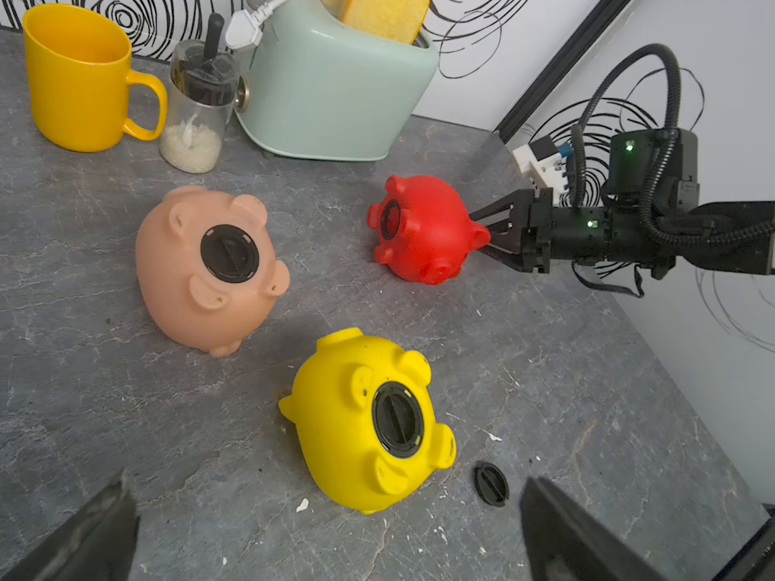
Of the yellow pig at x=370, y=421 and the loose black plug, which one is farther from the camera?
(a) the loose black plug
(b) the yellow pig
(a) the loose black plug
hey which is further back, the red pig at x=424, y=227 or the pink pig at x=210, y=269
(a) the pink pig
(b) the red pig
(b) the red pig
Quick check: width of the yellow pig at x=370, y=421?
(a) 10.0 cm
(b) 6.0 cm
(a) 10.0 cm
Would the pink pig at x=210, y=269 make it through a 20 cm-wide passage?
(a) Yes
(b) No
(a) Yes
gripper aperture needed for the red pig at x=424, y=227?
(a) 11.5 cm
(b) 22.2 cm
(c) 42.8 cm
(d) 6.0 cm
(a) 11.5 cm
